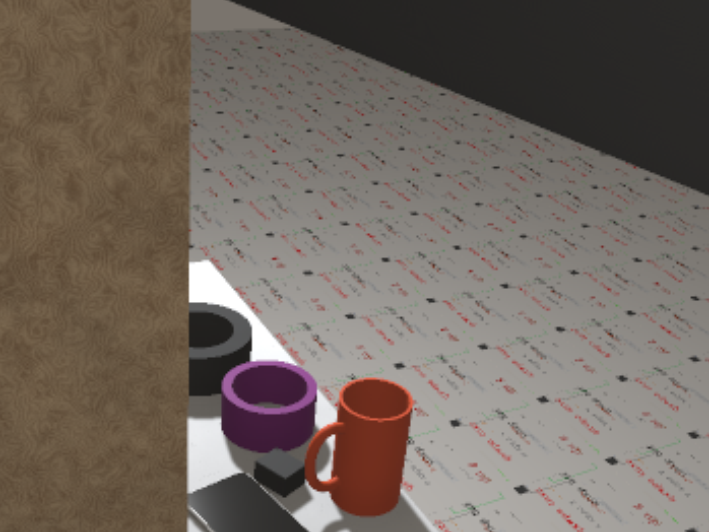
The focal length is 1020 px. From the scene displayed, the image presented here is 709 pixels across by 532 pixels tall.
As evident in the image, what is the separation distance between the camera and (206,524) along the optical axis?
89.7 cm

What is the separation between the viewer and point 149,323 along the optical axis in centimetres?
72.5

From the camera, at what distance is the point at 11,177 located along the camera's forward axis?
647 millimetres

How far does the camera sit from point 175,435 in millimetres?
778

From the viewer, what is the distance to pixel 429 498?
7.861 feet

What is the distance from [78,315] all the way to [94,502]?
0.168 meters

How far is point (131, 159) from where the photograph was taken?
2.183ft

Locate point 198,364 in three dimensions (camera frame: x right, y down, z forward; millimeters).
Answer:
(-162, 103, 1063)

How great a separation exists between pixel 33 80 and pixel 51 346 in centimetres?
18.7

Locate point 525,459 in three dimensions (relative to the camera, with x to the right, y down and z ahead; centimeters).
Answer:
(43.3, 49.2, 256.2)

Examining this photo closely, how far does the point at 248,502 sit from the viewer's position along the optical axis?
927 millimetres

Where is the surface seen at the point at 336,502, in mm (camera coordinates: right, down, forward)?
(-17, 221, 944)

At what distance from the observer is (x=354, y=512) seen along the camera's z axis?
934 millimetres

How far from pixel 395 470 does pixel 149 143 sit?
1.325 feet

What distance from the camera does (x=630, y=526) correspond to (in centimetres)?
236.6
